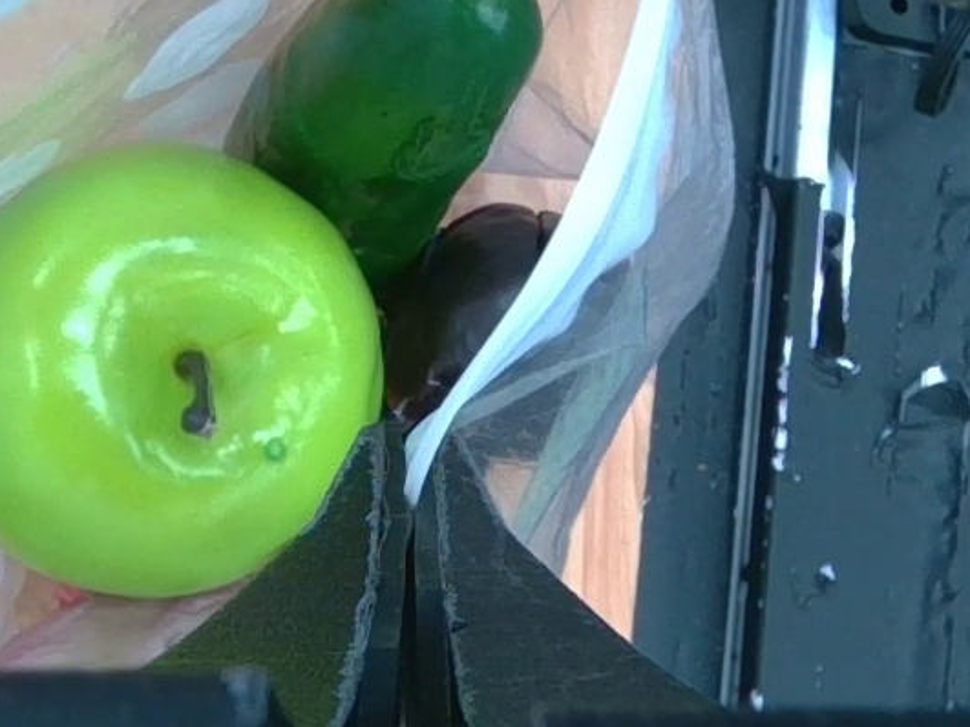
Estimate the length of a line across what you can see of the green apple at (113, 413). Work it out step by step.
True size ≈ 7.0 cm
Endpoints: (15, 556), (275, 181)
Size in the image = √((275 − 15)² + (556 − 181)²) = 456 px
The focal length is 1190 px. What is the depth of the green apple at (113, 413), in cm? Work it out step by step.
Depth = focal length × true size ÷ size in the image = 1190 × 7.0 ÷ 456 = 18.3 cm
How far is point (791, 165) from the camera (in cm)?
37.0
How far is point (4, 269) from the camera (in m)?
0.171
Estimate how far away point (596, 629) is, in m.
0.086
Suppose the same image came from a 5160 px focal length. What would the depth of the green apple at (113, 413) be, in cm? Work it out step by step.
Depth = focal length × true size ÷ size in the image = 5160 × 7.0 ÷ 456 = 79.2 cm
